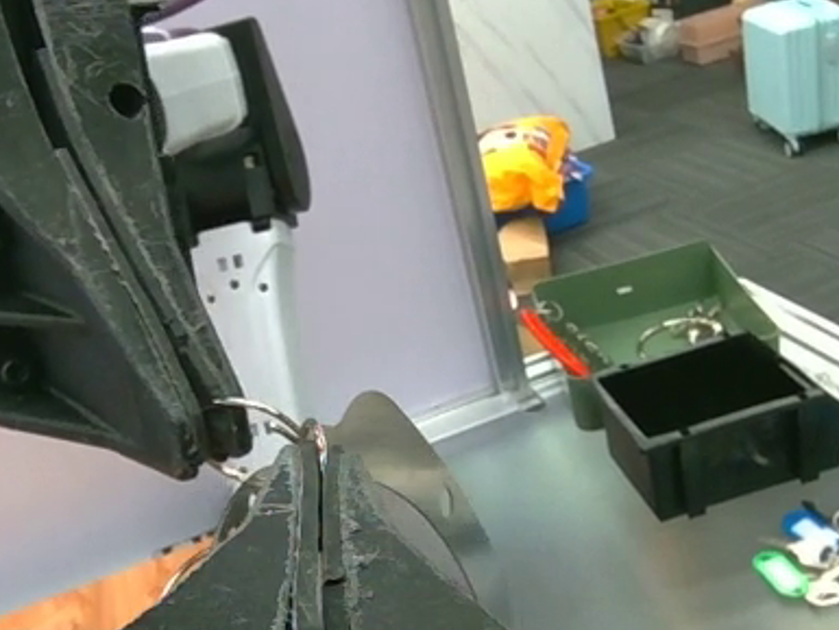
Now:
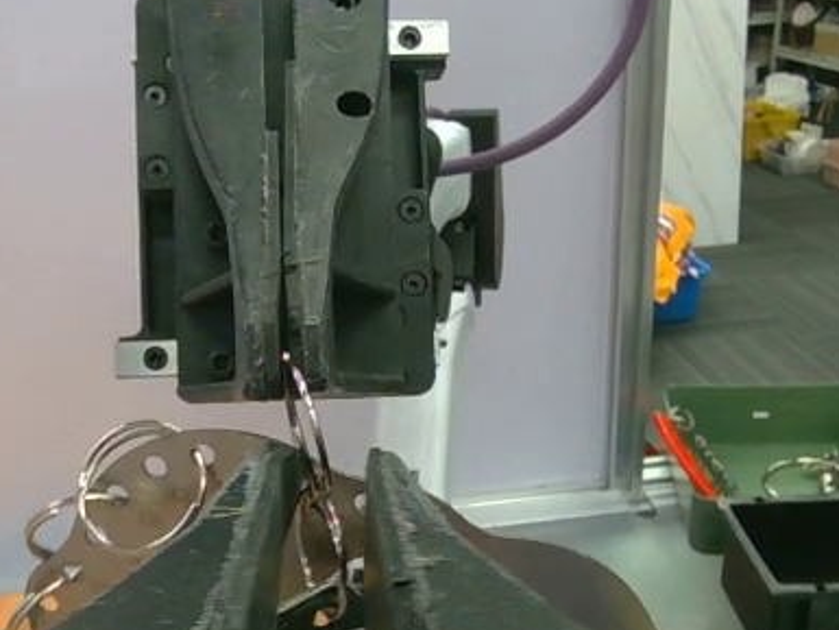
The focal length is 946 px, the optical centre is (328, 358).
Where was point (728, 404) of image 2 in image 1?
[593, 287]
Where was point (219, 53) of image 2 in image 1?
moved
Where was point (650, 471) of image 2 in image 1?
[534, 368]
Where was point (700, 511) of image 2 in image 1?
[577, 391]
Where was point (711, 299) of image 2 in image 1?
[600, 197]
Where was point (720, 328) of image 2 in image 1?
[613, 223]
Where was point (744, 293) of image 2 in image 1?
[630, 184]
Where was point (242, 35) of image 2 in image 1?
moved
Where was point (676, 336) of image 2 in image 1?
[575, 241]
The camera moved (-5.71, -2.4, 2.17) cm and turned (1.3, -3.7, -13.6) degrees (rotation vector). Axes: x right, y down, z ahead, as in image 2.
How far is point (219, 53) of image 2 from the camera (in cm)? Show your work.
Same point in image 1: it moved, so can't triangulate
Depth by eye: about 20.9 cm
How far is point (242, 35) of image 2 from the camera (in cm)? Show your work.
Same point in image 1: it moved, so can't triangulate
Depth by eye: about 21.1 cm
